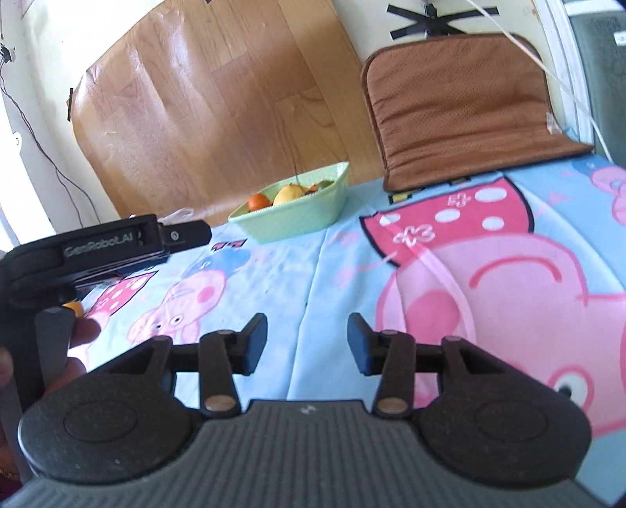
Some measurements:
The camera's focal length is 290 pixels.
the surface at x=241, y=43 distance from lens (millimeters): 441
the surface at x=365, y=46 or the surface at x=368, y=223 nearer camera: surface at x=368, y=223
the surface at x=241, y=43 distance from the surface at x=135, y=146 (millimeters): 376
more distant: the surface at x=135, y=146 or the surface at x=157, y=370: surface at x=135, y=146
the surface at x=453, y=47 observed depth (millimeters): 371
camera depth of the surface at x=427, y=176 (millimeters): 388
